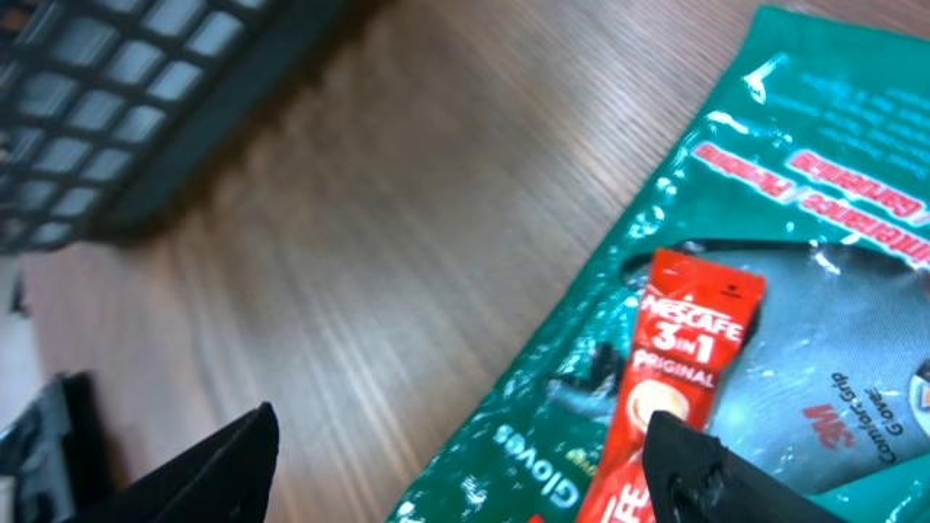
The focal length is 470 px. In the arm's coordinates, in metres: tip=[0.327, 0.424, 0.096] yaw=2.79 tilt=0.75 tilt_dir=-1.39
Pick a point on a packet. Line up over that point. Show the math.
Packet: at (702, 297)
Spot straight below the gripper: (568, 397)
Offset right in the picture: about 0.049 m
Offset up in the picture: about 0.035 m
Picture right, in the arm's axes = (cos(yaw), sin(yaw)) = (cos(2.79), sin(2.79)) = (-0.939, 0.344)
Picture up, in the arm's axes = (-sin(yaw), cos(yaw)) = (-0.344, -0.939)
Move = offset right * picture right + offset up * picture up = 0.049 * (-0.939, 0.344) + 0.035 * (-0.344, -0.939) = (-0.058, -0.016) m
Target = tip + move = (0.327, 0.424) + (-0.058, -0.016) = (0.269, 0.408) m
Distance to move = sqrt((-0.058)^2 + (-0.016)^2) = 0.060 m
Lined up before moving (within 0.02 m)? 0.060 >= 0.02, so no
